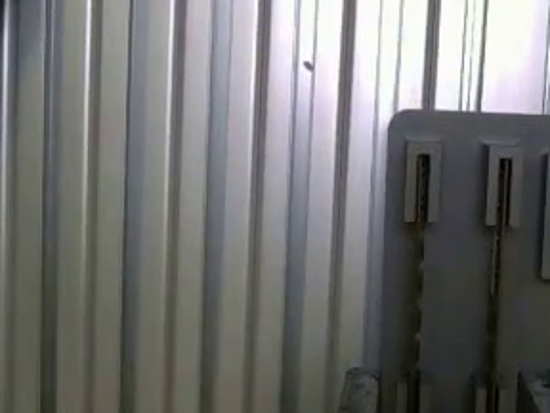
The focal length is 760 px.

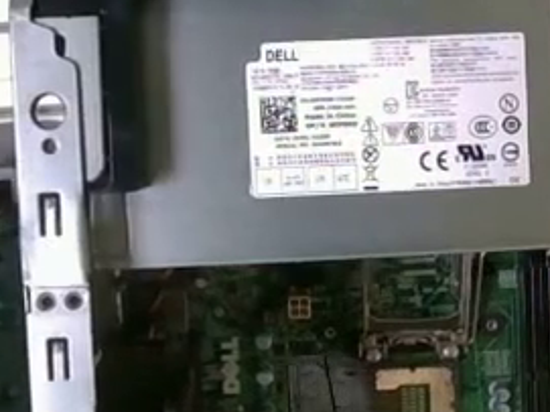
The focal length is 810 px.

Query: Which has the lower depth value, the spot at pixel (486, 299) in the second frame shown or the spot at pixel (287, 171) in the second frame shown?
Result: The spot at pixel (287, 171) in the second frame shown, I think.
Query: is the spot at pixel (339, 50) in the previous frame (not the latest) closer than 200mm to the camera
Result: No
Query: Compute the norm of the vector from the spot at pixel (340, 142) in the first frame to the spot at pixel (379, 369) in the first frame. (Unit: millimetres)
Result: About 111mm apart.
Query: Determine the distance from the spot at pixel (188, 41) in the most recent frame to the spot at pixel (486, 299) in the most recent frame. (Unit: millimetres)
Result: About 217mm apart.
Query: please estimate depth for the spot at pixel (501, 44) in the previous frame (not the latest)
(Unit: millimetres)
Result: 340mm, roughly.
